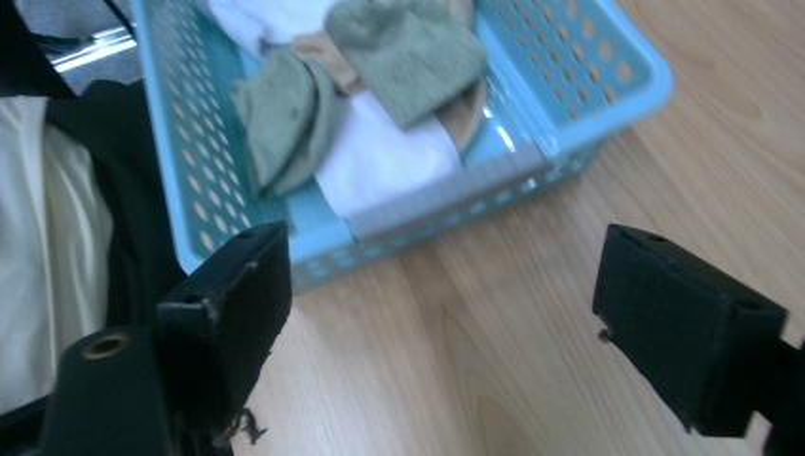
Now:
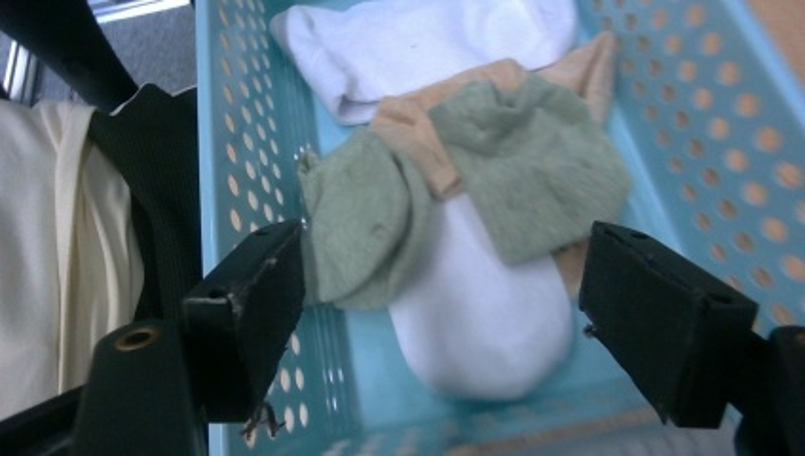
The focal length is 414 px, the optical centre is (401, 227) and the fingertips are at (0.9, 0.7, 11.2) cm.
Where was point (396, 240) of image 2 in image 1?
[308, 115]
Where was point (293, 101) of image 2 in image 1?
[223, 59]
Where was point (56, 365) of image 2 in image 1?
[43, 283]
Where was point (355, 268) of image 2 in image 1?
[282, 145]
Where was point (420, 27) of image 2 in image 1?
out of view
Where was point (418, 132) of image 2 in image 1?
[326, 56]
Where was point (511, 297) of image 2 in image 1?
[410, 152]
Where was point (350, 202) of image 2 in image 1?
[273, 105]
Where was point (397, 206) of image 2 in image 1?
[305, 90]
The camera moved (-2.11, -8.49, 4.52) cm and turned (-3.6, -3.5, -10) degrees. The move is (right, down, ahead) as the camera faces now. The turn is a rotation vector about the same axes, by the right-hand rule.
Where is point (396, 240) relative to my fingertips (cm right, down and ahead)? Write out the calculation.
Match in image 1: (308, 115)
Lens distortion: small
Corrected for the turn = (308, 115) rotated by (3.6, 3.5, 10) degrees = (356, 75)
Disparity in y = 75 - 240 = -165 px
Pixels from centre = 75 - 227 = -152 px
Depth = (focal length * move down - pixels from centre * move ahead) / disparity = (414 * (-8.49) - (-152) * 4.52) / (-165) = (-3514.86 - (-687.04)) / (-165) = -2827.82 / (-165) = 17.1 cm
Right of the camera = (x - centre x) * depth / focal length = (396 - 401) * 17.1 / 414 = -0.2 cm
Down from the camera = (y - centre y) * depth / focal length = (240 - 227) * 17.1 / 414 = 0.5 cm
Offset = (right, down, depth) - fingertips = (-0.2, 0.5, 17.1) - (0.9, 0.7, 11.2) = (-1.1, -0.2, 5.9) cm
Is that point where the fingertips would close? no
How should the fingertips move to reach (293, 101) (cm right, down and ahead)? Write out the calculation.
Match in image 1: (223, 59)
Lens distortion: small
Corrected for the turn = (223, 59) rotated by (3.6, 3.5, 10) degrees = (281, 5)
Disparity in y = 5 - 101 = -96 px
Pixels from centre = 5 - 227 = -222 px
Depth = (focal length * move down - pixels from centre * move ahead) / disparity = (414 * (-8.49) - (-222) * 4.52) / (-96) = (-3514.86 - (-1003.44)) / (-96) = -2511.42 / (-96) = 26.2 cm
Right of the camera = (x - centre x) * depth / focal length = (293 - 401) * 26.2 / 414 = -6.8 cm
Down from the camera = (y - centre y) * depth / focal length = (101 - 227) * 26.2 / 414 = -8.0 cm
Offset = (right, down, depth) - fingertips = (-6.8, -8.0, 26.2) - (0.9, 0.7, 11.2) = (-7.7, -8.7, 15.0) cm
Is that point where the fingertips would close? no
